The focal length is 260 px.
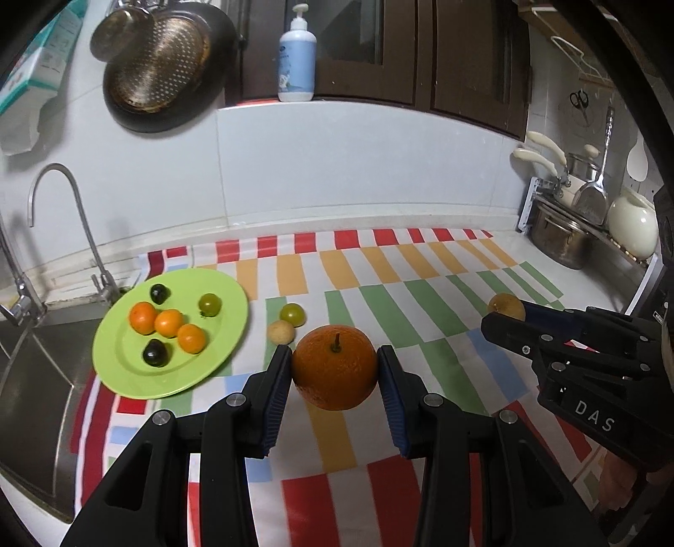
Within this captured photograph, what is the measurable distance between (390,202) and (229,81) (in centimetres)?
37.9

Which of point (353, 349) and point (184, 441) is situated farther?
point (353, 349)

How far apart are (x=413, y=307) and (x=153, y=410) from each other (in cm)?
32.4

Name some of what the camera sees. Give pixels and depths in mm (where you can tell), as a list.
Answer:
- pale round fruit [281,333]: 257 mm
- large orange [335,367]: 100 mm
- tap [81,209]
- green tomato [293,314]: 281 mm
- soap bottle [297,59]
- green plate [127,379]: 193 mm

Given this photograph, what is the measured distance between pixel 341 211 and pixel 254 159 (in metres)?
0.180

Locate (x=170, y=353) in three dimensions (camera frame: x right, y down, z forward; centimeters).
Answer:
(-18.2, 7.5, 23.9)

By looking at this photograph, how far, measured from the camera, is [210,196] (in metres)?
0.374

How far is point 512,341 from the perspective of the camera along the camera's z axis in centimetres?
11.8

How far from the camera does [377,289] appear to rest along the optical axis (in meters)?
0.352

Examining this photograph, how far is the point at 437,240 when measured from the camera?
48.1 cm

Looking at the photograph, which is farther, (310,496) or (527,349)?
(310,496)

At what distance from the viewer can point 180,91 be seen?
0.229m

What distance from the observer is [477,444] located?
6.0 centimetres

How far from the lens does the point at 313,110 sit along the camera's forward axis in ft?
1.103

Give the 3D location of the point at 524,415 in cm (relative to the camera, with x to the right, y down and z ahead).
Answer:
(19.4, 13.2, 18.7)

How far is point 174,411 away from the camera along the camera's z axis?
0.619 feet

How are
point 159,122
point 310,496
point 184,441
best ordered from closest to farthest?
point 184,441 → point 310,496 → point 159,122

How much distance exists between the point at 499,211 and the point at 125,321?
79.9 cm
